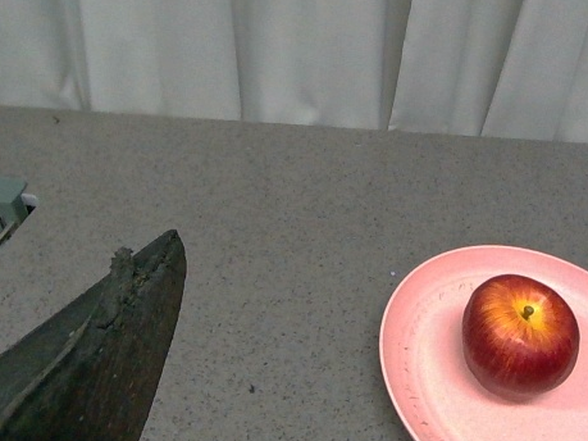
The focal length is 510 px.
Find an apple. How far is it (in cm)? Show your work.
Position in the image: (519, 327)
Opposite edges: (521, 276), (521, 399)
Span in pixels = 399 − 276 = 123 px
Actual span ≈ 8.2 cm
Distance = focal length × actual span ÷ span in pixels = 510 × 8.2 ÷ 123 = 34.0 cm
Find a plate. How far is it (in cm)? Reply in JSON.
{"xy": [550, 430], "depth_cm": 35.2}
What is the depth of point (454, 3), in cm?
59.7
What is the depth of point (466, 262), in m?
0.46
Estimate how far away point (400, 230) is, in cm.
52.9
